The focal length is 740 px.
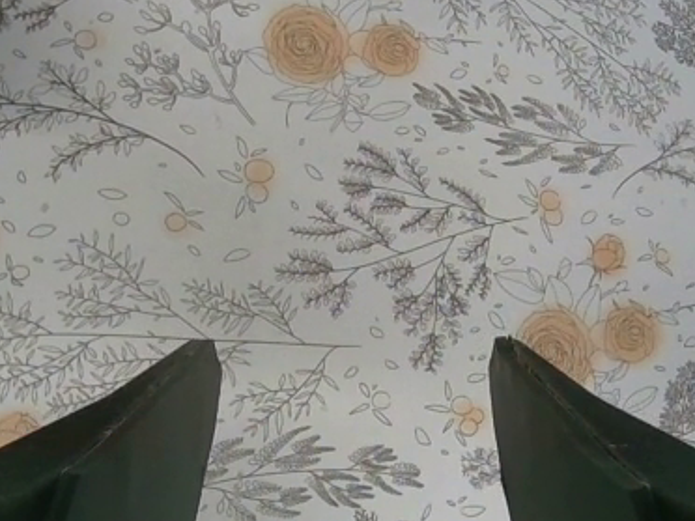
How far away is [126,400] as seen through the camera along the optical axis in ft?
0.354

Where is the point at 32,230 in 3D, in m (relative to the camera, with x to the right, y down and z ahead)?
(-0.129, -0.012, 0.301)

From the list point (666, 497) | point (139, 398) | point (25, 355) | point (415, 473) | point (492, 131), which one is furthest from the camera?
point (492, 131)

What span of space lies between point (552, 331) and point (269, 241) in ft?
0.447

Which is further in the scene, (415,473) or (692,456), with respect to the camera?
(415,473)

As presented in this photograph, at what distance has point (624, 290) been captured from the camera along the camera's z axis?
1.148 ft

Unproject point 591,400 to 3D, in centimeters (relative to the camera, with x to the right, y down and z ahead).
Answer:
(3.6, 2.1, 10.7)

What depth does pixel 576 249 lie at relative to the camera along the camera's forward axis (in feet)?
1.144

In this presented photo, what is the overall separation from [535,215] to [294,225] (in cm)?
11.5

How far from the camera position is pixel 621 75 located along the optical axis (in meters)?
0.371

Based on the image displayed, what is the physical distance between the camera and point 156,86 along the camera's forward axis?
1.056ft

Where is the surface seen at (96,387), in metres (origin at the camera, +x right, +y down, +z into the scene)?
(-0.101, 0.051, 0.295)

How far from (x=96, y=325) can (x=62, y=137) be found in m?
0.081

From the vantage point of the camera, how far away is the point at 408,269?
0.330 meters

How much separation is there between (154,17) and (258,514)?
21.9cm

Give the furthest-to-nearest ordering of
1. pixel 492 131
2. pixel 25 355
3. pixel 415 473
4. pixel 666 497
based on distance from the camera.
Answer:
pixel 492 131
pixel 415 473
pixel 25 355
pixel 666 497

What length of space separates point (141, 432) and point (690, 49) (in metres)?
0.377

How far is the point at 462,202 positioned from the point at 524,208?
3.1 centimetres

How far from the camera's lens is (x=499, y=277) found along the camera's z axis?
1.110 ft

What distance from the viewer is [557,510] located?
10.0cm

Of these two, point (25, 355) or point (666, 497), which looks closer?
point (666, 497)

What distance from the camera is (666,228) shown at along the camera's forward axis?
1.182ft

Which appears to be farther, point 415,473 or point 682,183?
point 682,183
